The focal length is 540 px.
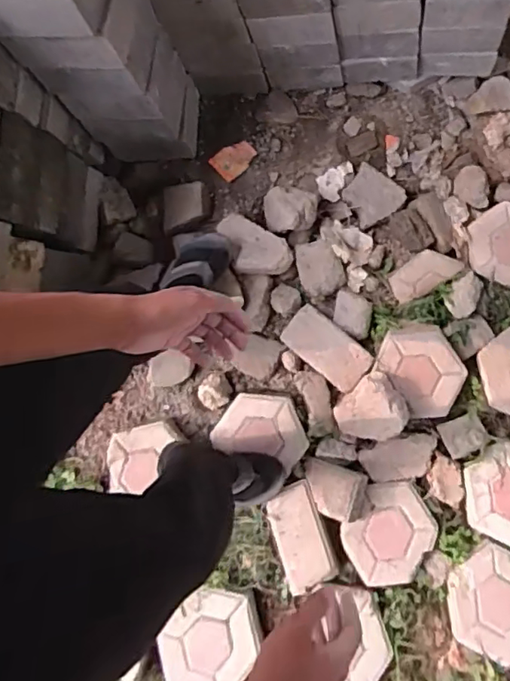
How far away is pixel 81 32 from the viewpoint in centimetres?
88.7

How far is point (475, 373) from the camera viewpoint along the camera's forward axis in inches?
49.50

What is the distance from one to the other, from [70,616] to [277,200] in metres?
0.895

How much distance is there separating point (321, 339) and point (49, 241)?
2.086ft

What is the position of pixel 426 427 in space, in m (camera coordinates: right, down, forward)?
(0.410, 0.185, 1.287)

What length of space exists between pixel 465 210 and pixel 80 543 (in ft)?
3.437

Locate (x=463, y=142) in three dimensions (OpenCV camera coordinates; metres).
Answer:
(0.563, -0.534, 1.300)

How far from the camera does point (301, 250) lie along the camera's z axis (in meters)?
1.313

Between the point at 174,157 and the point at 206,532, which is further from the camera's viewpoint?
the point at 174,157

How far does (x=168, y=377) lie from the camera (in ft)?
4.511

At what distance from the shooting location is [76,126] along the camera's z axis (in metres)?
1.224

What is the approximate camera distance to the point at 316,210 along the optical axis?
129.5 centimetres

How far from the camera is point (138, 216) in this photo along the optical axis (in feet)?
4.584

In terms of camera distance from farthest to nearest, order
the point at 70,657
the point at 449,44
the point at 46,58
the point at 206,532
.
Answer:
the point at 449,44 > the point at 46,58 > the point at 206,532 > the point at 70,657

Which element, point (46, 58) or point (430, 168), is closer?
point (46, 58)

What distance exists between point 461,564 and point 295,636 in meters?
0.823

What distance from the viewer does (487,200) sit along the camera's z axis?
1.249 meters

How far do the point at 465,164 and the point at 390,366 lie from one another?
1.875ft

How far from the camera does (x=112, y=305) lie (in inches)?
22.01

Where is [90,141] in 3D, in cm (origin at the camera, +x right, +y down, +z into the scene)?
(-38.7, -49.3, 130.4)

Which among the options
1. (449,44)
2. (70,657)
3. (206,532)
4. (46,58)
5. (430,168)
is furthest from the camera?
(430,168)

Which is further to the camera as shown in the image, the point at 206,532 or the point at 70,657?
the point at 206,532

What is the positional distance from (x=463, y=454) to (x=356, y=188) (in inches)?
27.16
